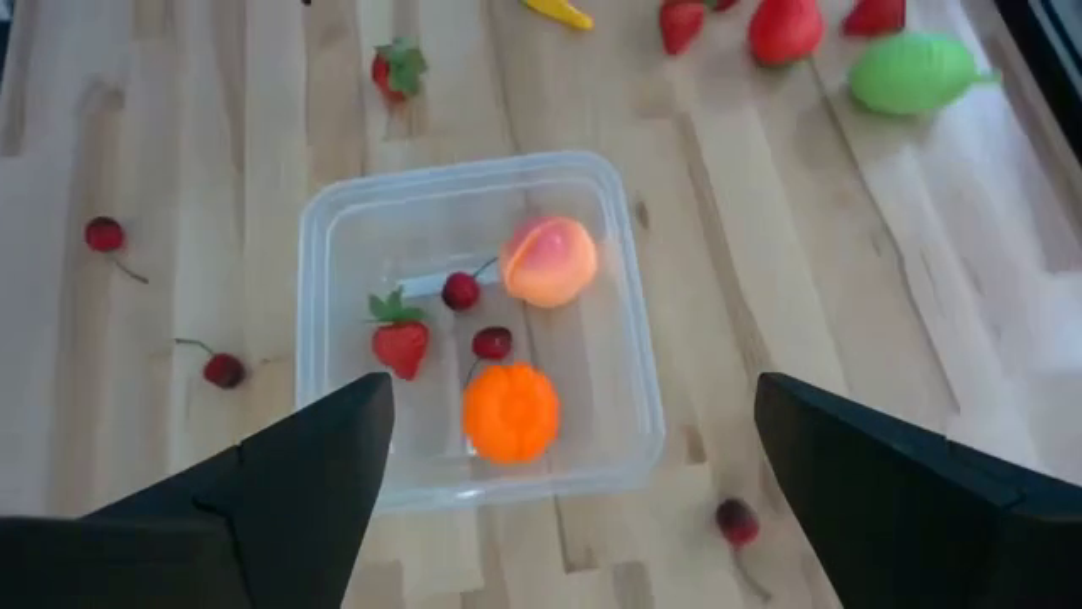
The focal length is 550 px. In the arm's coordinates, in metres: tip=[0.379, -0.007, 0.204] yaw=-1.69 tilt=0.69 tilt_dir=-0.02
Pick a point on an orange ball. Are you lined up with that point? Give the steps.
Orange ball: at (509, 413)
Where the gripper would land if it went straight down: (591, 457)
Error right in the image ≈ -0.041 m
Error up in the image ≈ 0.020 m
Image right, in the arm's axes = (cos(yaw), sin(yaw)) = (cos(-1.69), sin(-1.69)) = (-0.119, -0.993)
Image up, in the arm's axes = (-sin(yaw), cos(yaw)) = (0.993, -0.119)
Move = error right × image right + error up × image up = -0.041 × (-0.119, -0.993) + 0.020 × (0.993, -0.119) = (0.025, 0.038) m
New position = tip + move = (0.379, -0.007) + (0.025, 0.038) = (0.404, 0.031) m
Distance to move = √(0.025² + 0.038²) = 0.045 m
Lined up (within 0.02 m)? 0.045 ≥ 0.02, so no
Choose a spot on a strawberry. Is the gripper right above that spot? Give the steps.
Strawberry: at (399, 339)
Where the gripper would land if it went straight down: (591, 457)
Error right in the image ≈ -0.105 m
Error up in the image ≈ 0.064 m
Image right, in the arm's axes = (cos(yaw), sin(yaw)) = (cos(-1.69), sin(-1.69)) = (-0.119, -0.993)
Image up, in the arm's axes = (-sin(yaw), cos(yaw)) = (0.993, -0.119)
Move = error right × image right + error up × image up = -0.105 × (-0.119, -0.993) + 0.064 × (0.993, -0.119) = (0.076, 0.097) m
New position = tip + move = (0.379, -0.007) + (0.076, 0.097) = (0.455, 0.090) m
Distance to move = √(0.076² + 0.097²) = 0.123 m
Lined up (within 0.02 m)? 0.123 ≥ 0.02, so no
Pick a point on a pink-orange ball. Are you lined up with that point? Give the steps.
Pink-orange ball: at (551, 261)
Where the gripper would land if it went straight down: (591, 457)
Error right in the image ≈ -0.018 m
Error up in the image ≈ 0.100 m
Image right, in the arm's axes = (cos(yaw), sin(yaw)) = (cos(-1.69), sin(-1.69)) = (-0.119, -0.993)
Image up, in the arm's axes = (-sin(yaw), cos(yaw)) = (0.993, -0.119)
Move = error right × image right + error up × image up = -0.018 × (-0.119, -0.993) + 0.100 × (0.993, -0.119) = (0.101, 0.006) m
New position = tip + move = (0.379, -0.007) + (0.101, 0.006) = (0.480, -0.001) m
Distance to move = √(0.101² + 0.006²) = 0.101 m
Lined up (within 0.02 m)? 0.101 ≥ 0.02, so no
